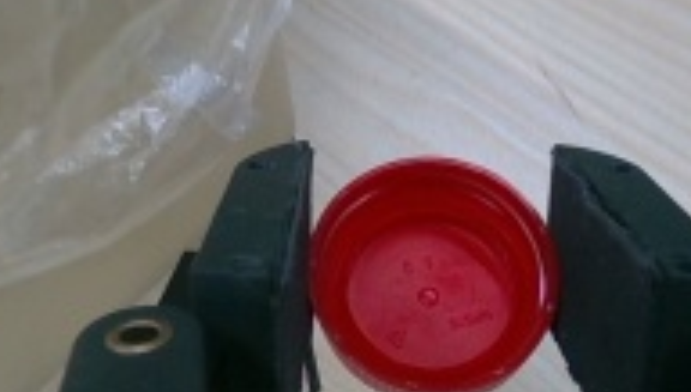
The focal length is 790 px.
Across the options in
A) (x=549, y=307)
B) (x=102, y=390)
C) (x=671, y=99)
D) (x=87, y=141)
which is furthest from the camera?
(x=671, y=99)

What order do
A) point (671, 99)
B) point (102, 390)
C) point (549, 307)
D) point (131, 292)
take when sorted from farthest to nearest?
point (671, 99) → point (131, 292) → point (549, 307) → point (102, 390)

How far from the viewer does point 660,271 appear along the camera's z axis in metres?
0.072

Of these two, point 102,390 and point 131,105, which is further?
point 131,105

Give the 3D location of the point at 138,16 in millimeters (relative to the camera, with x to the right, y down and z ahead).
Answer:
(-40, -35, 151)

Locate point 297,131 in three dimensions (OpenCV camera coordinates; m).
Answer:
(-0.015, -0.020, 0.243)

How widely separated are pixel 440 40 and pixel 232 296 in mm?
196

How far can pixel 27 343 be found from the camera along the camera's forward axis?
0.191 meters

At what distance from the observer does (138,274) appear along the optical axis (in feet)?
0.694

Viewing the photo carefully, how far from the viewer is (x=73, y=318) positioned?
200mm

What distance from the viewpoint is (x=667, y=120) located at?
23.1 centimetres

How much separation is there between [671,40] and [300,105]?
12.0 centimetres

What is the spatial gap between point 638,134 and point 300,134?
0.101 metres

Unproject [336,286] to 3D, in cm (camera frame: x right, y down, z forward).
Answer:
(-0.1, 1.1, 9.5)

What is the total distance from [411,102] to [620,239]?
0.168 metres

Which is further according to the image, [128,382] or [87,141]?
[87,141]

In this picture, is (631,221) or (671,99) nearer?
(631,221)

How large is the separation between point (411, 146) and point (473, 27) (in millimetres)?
52

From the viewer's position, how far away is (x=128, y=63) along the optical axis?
0.155 meters

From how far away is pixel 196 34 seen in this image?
162mm

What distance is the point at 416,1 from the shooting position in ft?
0.870

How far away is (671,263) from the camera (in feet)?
0.238
